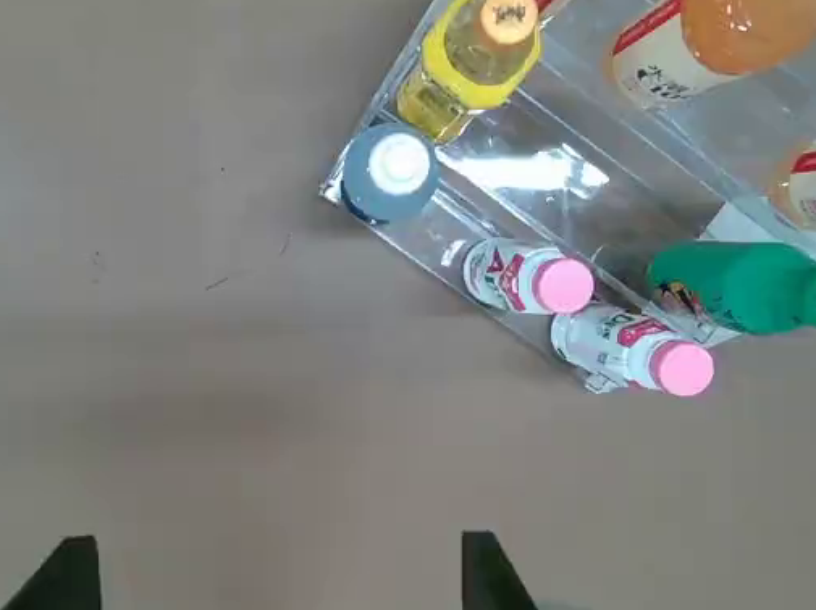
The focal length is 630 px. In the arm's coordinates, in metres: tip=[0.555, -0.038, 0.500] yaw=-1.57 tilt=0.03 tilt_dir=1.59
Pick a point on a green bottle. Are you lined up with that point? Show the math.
Green bottle: at (755, 288)
Spot straight below the gripper: (326, 315)
Offset right in the image ≈ 0.290 m
Offset up in the image ≈ 0.042 m
Image right, in the arm's axes = (cos(yaw), sin(yaw)) = (cos(-1.57), sin(-1.57)) = (0.001, -1.000)
Image up, in the arm's axes = (-sin(yaw), cos(yaw)) = (1.000, 0.001)
Move = offset right * image right + offset up * image up = 0.290 * (0.001, -1.000) + 0.042 * (1.000, 0.001) = (0.042, -0.290) m
Goal = tip + move = (0.555, -0.038) + (0.042, -0.290) = (0.597, -0.328) m
Distance to move = sqrt(0.042^2 + (-0.290)^2) = 0.293 m
Lined up (within 0.02 m)? 0.293 >= 0.02, so no
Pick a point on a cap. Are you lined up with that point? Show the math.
Cap: at (679, 365)
Spot straight below the gripper: (326, 315)
Offset right in the image ≈ 0.258 m
Offset up in the image ≈ -0.016 m
Image right, in the arm's axes = (cos(yaw), sin(yaw)) = (cos(-1.57), sin(-1.57)) = (0.001, -1.000)
Image up, in the arm's axes = (-sin(yaw), cos(yaw)) = (1.000, 0.001)
Move = offset right * image right + offset up * image up = 0.258 * (0.001, -1.000) + (-0.016) * (1.000, 0.001) = (-0.016, -0.258) m
Goal = tip + move = (0.555, -0.038) + (-0.016, -0.258) = (0.539, -0.296) m
Distance to move = sqrt((-0.016)^2 + (-0.258)^2) = 0.258 m
Lined up (within 0.02 m)? 0.258 >= 0.02, so no
